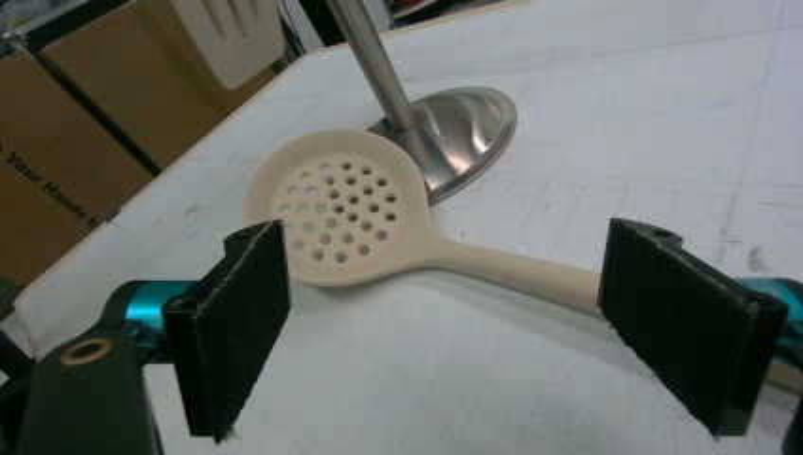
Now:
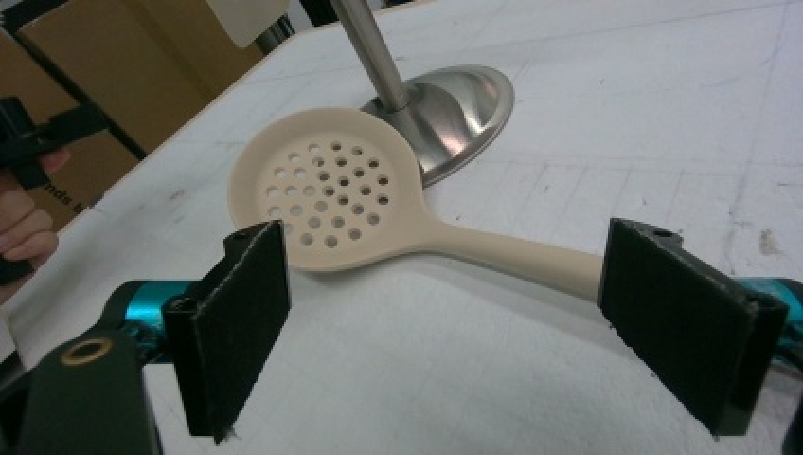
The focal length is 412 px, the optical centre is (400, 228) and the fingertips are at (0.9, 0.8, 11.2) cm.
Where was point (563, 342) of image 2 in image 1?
[562, 355]
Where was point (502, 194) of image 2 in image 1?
[505, 212]
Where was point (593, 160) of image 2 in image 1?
[592, 179]
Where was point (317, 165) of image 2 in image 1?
[327, 184]
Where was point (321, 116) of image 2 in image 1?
[331, 137]
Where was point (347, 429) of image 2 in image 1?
[356, 437]
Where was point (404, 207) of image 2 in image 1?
[410, 224]
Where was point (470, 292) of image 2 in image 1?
[474, 307]
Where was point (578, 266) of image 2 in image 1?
[577, 281]
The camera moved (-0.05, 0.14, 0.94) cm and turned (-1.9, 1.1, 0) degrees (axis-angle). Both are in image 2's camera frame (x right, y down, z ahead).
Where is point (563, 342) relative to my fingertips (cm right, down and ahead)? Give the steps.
Same point in image 1: (562, 355)
Lens distortion: small
With the camera's turn undone = (562, 355) rotated by (1.9, -1.1, 0) degrees = (551, 339)
Disparity in x = 551 − 563 = -12 px
Pixels from centre = 551 − 400 = 151 px
Depth = (focal length × move right − pixels from centre × move ahead) ÷ disparity = (412 × (-0.05) − 151 × 0.94) ÷ (-12) = (-20.6 − 141.94) ÷ (-12) = -162.54 ÷ (-12) = 13.5 cm
Right of the camera = (x − centre x) × depth ÷ focal length = (563 − 400) × 13.5 ÷ 412 = 5.3 cm
Down from the camera = (y − centre y) × depth ÷ focal length = (342 − 228) × 13.5 ÷ 412 = 3.7 cm
From the fingertips = (right, down, depth) − fingertips = (5.3, 3.7, 13.5) − (0.9, 0.8, 11.2) = (4.4, 2.9, 2.3) cm
Would the fingertips close on that exact spot? no
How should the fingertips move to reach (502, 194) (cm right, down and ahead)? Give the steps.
Same point in image 1: (505, 212)
Lens distortion: small
With the camera's turn undone = (505, 212) rotated by (1.9, -1.1, 0) degrees = (497, 198)
Disparity in x = 497 − 502 = -5 px, too small to triangulate
Estimated depth ≈ 20.2 cm
Right of the camera = (x − centre x) × depth ÷ focal length = (502 − 400) × 20.2 ÷ 412 = 5.0 cm
Down from the camera = (y − centre y) × depth ÷ focal length = (194 − 228) × 20.2 ÷ 412 = -1.7 cm
From the fingertips = (right, down, depth) − fingertips = (5.0, -1.7, 20.2) − (0.9, 0.8, 11.2) = (4.1, -2.5, 9.0) cm
Would the fingertips close on that exact spot? no
